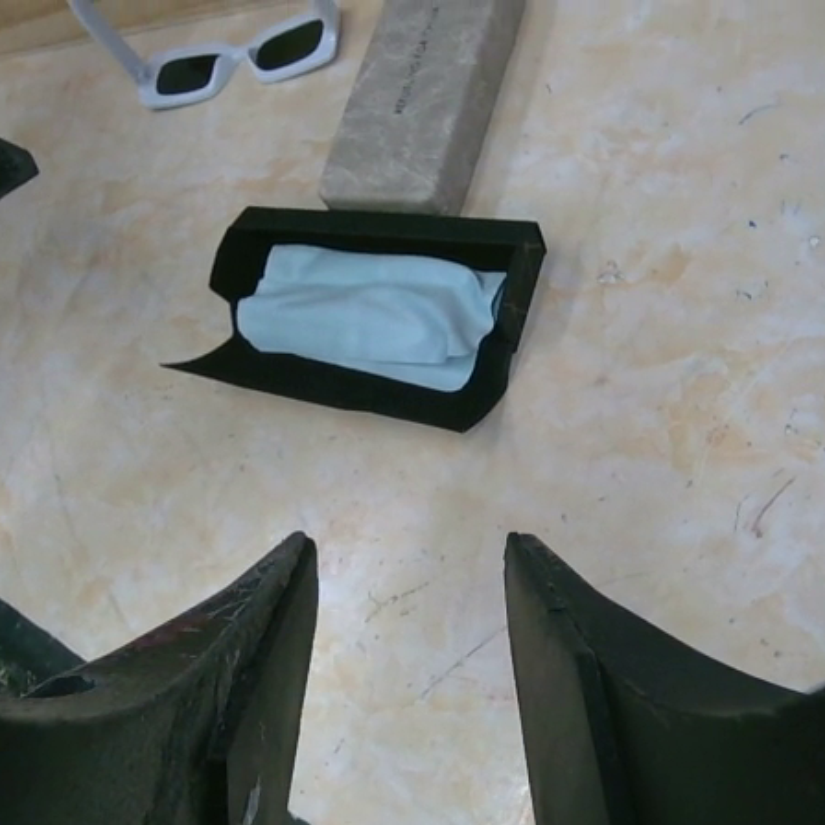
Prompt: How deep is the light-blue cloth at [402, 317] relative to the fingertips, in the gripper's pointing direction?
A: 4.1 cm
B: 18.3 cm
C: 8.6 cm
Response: B: 18.3 cm

